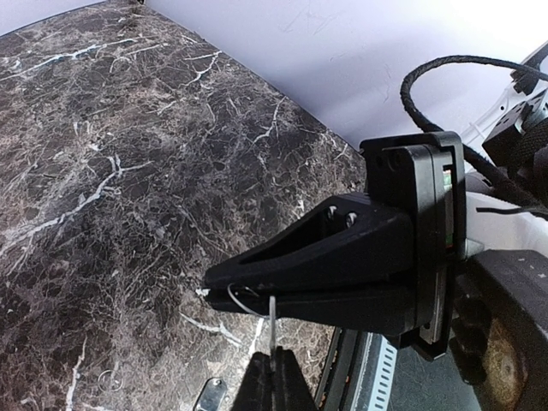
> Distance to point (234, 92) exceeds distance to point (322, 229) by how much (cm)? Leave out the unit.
37.4
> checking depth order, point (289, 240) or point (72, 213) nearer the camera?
point (289, 240)
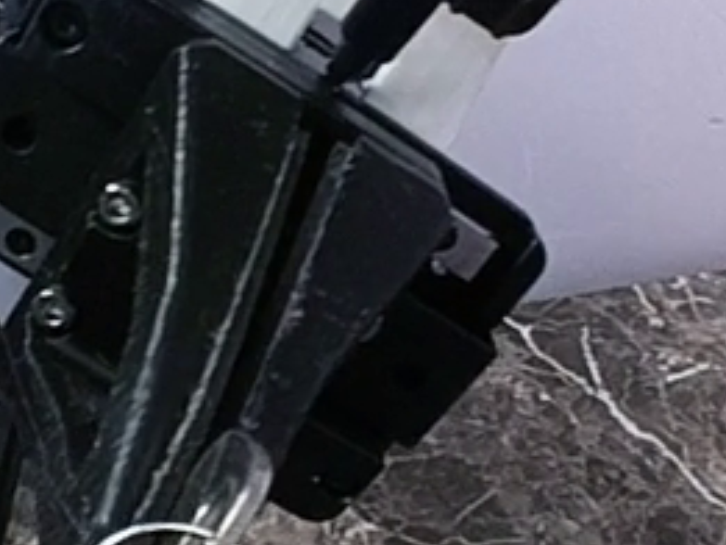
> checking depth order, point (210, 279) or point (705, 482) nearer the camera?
point (210, 279)
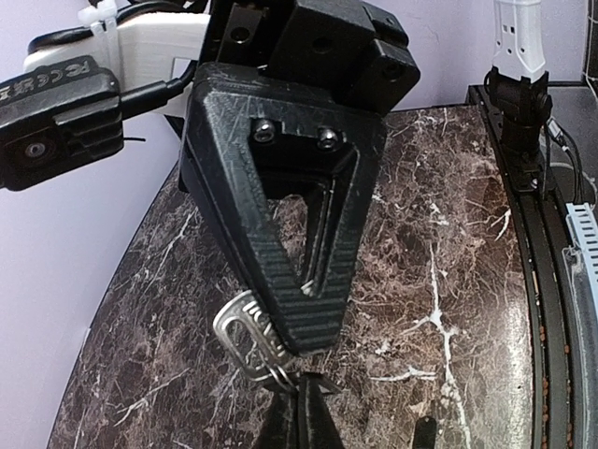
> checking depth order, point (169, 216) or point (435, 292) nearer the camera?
point (435, 292)
